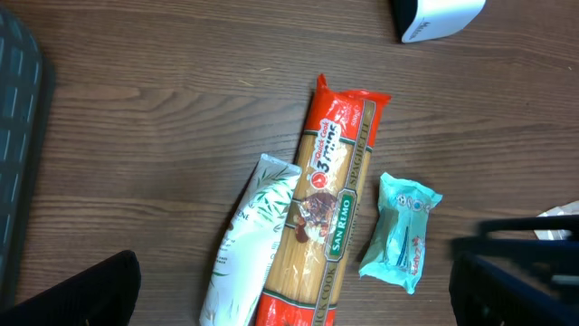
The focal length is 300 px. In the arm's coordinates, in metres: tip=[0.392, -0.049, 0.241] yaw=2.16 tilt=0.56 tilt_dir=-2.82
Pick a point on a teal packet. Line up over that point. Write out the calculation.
Teal packet: pixel (393, 262)
Spot straight below the gripper: (256, 213)
Error right in the picture ≈ 0.146 m
Error up in the picture ≈ -0.051 m
Picture right, in the arm's axes = (cos(yaw), sin(yaw)) = (cos(2.16), sin(2.16)) = (-0.556, 0.831)
Picture up, in the arm's axes = (-sin(yaw), cos(yaw)) = (-0.831, -0.556)
Move = error right * picture right + error up * picture up = 0.146 * (-0.556, 0.831) + (-0.051) * (-0.831, -0.556) = (-0.039, 0.150) m
New position = tip + move = (0.392, -0.049) + (-0.039, 0.150) = (0.353, 0.101) m
Distance to move = sqrt((-0.039)^2 + 0.150^2) = 0.155 m
Lined up before moving (within 0.02 m)? 0.155 >= 0.02, so no
